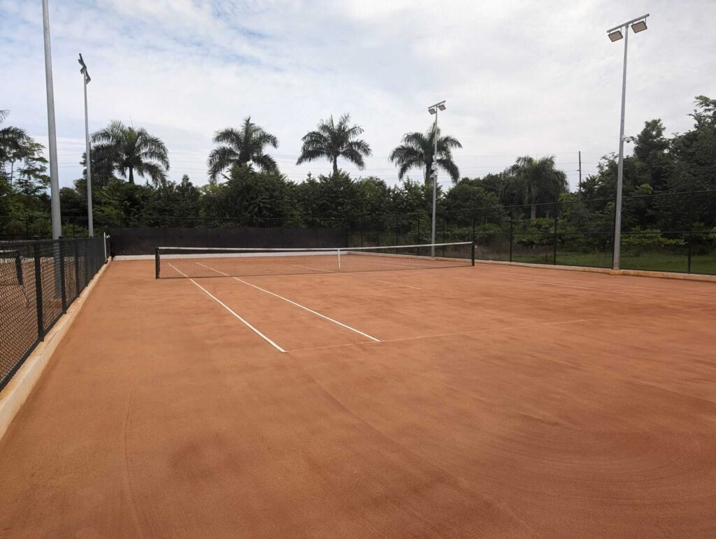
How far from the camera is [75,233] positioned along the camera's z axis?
33.3m

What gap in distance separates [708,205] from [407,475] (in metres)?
26.5

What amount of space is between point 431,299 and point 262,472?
9.08m

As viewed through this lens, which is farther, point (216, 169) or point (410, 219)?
point (216, 169)

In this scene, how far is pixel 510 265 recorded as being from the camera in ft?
82.8

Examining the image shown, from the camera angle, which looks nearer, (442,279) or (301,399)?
(301,399)

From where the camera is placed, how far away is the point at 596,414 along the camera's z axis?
4.51m

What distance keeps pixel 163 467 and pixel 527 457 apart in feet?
8.78

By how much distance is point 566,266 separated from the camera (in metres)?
22.7

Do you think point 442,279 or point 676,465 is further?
point 442,279

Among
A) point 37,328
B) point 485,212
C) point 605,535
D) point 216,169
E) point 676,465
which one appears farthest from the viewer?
point 216,169

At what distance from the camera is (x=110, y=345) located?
7383mm

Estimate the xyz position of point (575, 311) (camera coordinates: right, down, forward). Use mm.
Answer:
(4570, 880, 10320)

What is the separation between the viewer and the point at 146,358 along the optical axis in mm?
6578

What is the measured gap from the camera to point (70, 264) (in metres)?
11.5

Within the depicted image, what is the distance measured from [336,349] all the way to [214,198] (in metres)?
34.7

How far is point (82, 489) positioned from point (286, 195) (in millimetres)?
36472

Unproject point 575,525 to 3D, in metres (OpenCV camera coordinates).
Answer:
(1.26, 1.48, 2.85)

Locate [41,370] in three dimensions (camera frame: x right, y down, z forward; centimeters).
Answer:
(-378, 120, 588)

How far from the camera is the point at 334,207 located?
40.9 meters

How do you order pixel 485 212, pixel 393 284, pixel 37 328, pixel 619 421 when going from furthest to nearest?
pixel 485 212, pixel 393 284, pixel 37 328, pixel 619 421

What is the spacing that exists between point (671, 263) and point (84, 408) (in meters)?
24.9

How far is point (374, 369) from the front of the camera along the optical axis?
19.5 ft
